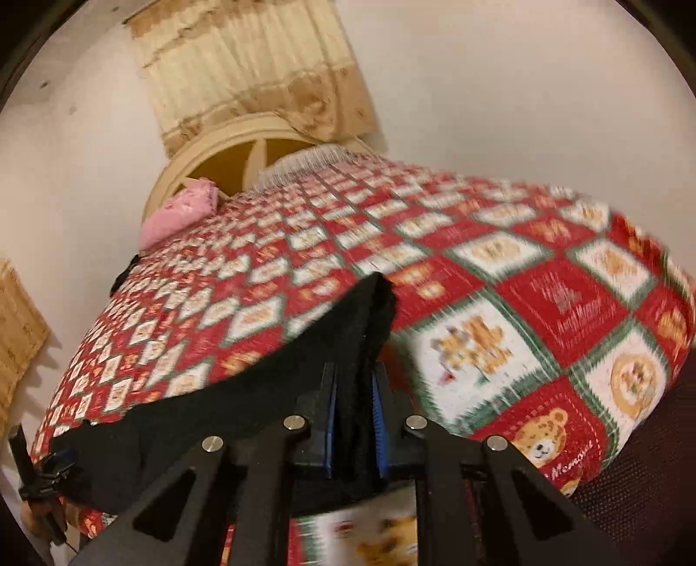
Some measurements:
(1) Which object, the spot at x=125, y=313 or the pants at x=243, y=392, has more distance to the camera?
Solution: The spot at x=125, y=313 is further.
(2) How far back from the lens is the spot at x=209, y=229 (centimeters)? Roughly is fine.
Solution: 110 cm.
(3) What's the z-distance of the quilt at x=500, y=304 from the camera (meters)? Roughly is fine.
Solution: Estimated at 0.19 m.
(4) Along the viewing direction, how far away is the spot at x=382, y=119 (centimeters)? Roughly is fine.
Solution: The camera is 161 cm from the spot at x=382, y=119.
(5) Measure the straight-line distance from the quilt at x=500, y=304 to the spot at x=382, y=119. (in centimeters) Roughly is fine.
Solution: It's about 193 cm.
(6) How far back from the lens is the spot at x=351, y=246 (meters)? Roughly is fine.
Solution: Estimated at 0.47 m.
